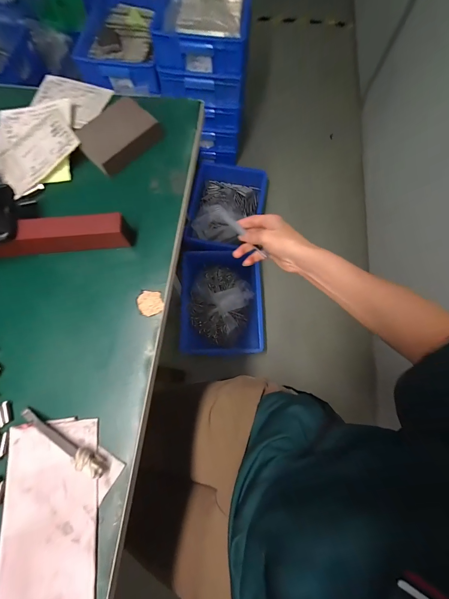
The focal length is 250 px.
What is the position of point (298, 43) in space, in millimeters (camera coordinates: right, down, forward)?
(485, -1674, 1658)

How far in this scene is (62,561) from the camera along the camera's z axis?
0.23 metres

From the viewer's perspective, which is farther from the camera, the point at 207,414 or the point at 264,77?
the point at 264,77

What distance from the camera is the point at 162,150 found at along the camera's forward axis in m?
0.35

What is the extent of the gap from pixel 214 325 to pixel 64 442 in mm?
795

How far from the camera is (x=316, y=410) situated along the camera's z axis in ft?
1.27

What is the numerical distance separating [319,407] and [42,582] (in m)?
0.36

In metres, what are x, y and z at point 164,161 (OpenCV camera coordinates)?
(-0.083, -0.190, 0.349)

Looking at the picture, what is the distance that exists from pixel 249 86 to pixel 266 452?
180.5 centimetres

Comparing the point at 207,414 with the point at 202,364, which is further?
the point at 202,364

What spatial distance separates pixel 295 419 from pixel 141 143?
0.45m

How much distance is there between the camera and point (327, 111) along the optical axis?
132.8cm

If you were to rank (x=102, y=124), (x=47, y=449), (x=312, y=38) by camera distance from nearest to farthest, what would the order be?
(x=47, y=449), (x=102, y=124), (x=312, y=38)

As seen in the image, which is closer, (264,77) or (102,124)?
(102,124)

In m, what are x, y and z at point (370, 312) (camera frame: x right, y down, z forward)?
(0.188, 0.017, 0.326)

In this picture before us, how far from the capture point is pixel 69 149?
330 mm

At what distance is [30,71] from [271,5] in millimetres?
1525

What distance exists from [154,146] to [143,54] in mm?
948

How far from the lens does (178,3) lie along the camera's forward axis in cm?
83.0

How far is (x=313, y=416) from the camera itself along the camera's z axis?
1.231ft

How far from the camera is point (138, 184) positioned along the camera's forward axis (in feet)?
1.13

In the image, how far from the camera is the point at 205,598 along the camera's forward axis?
36.4 centimetres

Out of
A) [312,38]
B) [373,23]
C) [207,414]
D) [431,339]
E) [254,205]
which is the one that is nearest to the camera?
[431,339]
